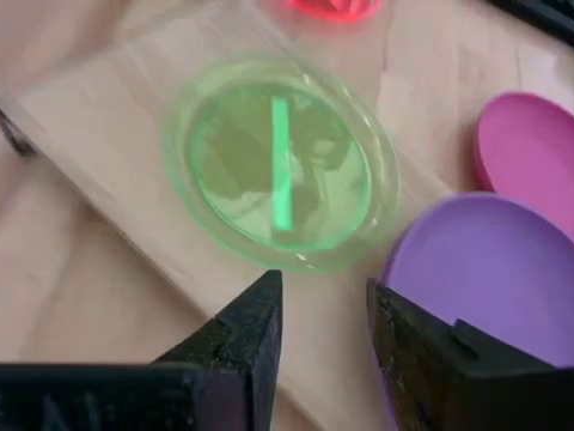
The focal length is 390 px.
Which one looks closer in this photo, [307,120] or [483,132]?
[307,120]

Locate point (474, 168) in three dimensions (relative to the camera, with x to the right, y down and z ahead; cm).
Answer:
(18.1, -4.6, 38.0)

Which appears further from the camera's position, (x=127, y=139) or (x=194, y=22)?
(x=194, y=22)

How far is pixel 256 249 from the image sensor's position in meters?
0.227

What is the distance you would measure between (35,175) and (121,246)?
0.229 ft

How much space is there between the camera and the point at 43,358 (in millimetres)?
207

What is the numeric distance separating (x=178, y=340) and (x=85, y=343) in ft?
0.167

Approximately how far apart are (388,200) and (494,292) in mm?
96

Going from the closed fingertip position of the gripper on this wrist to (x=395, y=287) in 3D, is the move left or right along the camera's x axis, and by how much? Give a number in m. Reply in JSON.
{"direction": "right", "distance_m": 0.055}

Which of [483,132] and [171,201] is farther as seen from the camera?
[483,132]

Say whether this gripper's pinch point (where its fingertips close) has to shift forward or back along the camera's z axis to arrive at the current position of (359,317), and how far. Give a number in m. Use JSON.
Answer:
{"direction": "forward", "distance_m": 0.124}

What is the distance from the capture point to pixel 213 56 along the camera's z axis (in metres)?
0.271

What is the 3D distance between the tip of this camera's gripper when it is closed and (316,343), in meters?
0.121

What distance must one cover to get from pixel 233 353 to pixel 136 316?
0.618ft

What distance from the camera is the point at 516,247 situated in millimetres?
279

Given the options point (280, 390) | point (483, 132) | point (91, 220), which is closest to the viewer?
point (280, 390)

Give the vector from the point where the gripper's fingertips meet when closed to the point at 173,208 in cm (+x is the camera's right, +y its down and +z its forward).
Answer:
(-7.2, -2.3, 10.9)

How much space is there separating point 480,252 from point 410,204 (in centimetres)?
5.7

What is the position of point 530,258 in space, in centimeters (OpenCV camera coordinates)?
(17.4, 3.0, 27.9)

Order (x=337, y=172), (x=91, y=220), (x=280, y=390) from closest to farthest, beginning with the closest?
(x=280, y=390), (x=91, y=220), (x=337, y=172)

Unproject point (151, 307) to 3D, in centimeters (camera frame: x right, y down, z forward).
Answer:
(-8.2, 5.5, 23.3)

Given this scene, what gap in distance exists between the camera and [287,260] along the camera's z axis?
0.231 metres

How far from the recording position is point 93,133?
218 mm

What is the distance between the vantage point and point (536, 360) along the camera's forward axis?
6.1 centimetres

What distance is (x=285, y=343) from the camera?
0.696 feet

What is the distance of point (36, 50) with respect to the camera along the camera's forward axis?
0.890 feet

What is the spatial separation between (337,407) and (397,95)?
291 millimetres
